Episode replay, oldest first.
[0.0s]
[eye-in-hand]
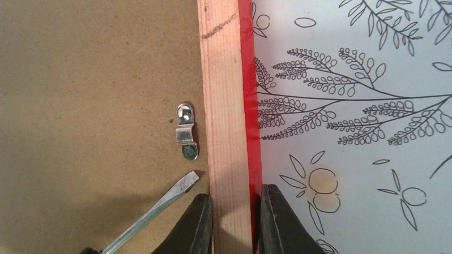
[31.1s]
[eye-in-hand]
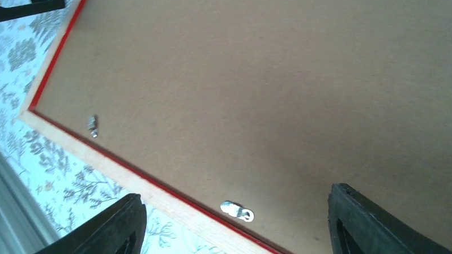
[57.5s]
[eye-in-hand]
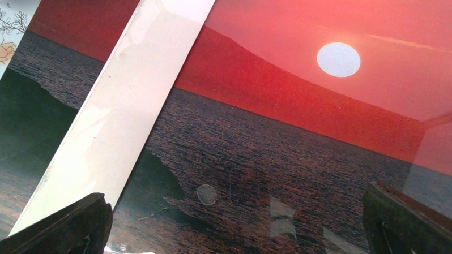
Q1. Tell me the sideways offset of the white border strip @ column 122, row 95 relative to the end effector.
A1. Left: 7.0 centimetres

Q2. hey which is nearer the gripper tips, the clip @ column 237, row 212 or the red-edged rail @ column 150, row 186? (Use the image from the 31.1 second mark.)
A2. The clip

